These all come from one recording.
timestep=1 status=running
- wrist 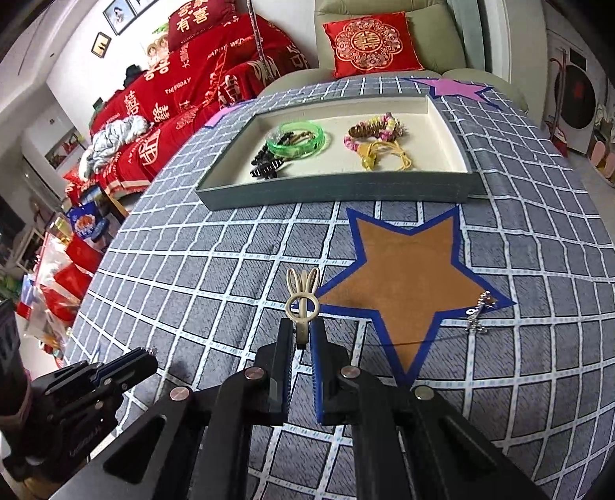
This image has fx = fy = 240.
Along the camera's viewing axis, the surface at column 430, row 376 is 4.8 inches out.
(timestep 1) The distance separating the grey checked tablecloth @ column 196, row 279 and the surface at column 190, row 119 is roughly 49.3 inches.
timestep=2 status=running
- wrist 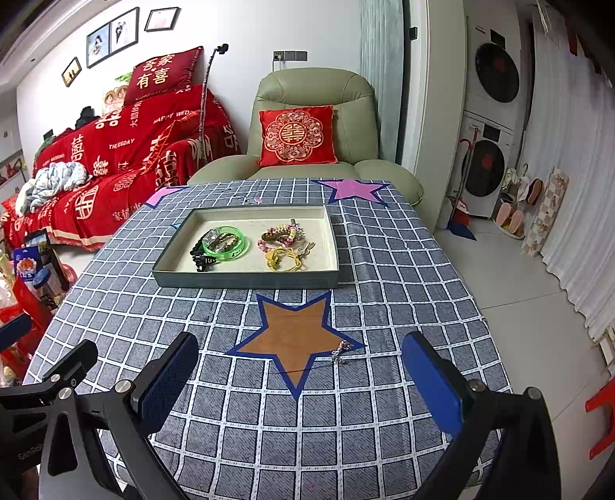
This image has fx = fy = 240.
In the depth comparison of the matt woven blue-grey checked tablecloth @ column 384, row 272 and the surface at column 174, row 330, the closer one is the surface at column 174, row 330.
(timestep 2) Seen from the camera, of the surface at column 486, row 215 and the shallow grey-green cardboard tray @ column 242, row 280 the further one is the surface at column 486, row 215.
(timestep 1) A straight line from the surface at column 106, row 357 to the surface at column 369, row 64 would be 48.0 inches long.
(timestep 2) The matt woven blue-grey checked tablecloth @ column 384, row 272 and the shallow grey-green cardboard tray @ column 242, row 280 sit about 8.8 inches from each other.
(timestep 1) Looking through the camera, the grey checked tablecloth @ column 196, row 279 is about 8.8 inches away.
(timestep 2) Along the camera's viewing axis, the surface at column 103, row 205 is 41.6 inches out.
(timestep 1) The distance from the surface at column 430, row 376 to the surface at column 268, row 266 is 6.1 inches.
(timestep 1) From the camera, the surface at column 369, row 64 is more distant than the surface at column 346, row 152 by 20.5 inches.
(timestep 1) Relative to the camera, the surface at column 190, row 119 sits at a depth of 42.4 inches.
